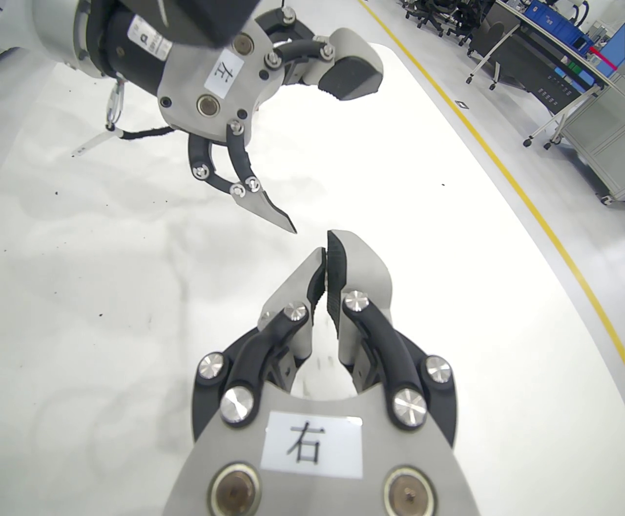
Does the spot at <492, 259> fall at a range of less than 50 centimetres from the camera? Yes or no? yes
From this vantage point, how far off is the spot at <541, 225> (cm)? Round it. 148
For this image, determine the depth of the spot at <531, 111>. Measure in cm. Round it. 250
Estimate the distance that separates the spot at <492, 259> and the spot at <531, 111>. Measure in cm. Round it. 350
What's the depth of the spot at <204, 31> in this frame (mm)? 63
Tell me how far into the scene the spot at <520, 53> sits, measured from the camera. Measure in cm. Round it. 209
